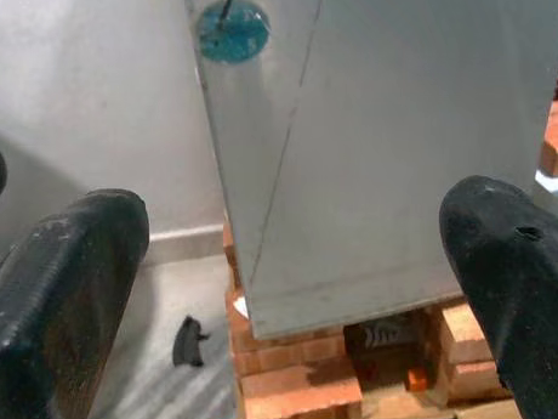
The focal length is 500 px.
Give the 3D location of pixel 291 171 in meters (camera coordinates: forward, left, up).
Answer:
(0.608, -0.015, 0.047)

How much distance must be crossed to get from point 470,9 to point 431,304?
472mm

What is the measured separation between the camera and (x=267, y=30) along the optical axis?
0.499 m

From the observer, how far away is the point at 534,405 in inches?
2.99

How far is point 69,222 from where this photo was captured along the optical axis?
0.076 m

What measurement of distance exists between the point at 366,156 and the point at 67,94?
689 mm

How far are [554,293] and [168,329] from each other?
3.622 feet

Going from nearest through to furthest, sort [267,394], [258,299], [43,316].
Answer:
[43,316]
[258,299]
[267,394]

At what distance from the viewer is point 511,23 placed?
0.558 metres

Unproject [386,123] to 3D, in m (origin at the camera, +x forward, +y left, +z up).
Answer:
(0.595, -0.129, 0.104)

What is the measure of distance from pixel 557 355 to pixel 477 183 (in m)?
0.037

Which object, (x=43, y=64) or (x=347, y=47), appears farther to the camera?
(x=43, y=64)

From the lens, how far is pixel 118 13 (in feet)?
3.049

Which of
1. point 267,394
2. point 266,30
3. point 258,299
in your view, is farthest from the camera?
point 267,394

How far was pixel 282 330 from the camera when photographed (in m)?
0.781

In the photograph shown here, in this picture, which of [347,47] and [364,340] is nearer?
[347,47]

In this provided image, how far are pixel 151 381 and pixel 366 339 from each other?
442mm

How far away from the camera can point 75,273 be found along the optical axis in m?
0.068

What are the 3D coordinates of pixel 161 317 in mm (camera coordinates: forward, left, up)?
(1131, 267, -245)

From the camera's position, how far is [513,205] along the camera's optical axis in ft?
0.279

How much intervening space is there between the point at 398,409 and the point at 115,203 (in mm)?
917

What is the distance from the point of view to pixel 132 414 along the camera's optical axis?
0.953 m

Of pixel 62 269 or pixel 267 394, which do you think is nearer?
pixel 62 269
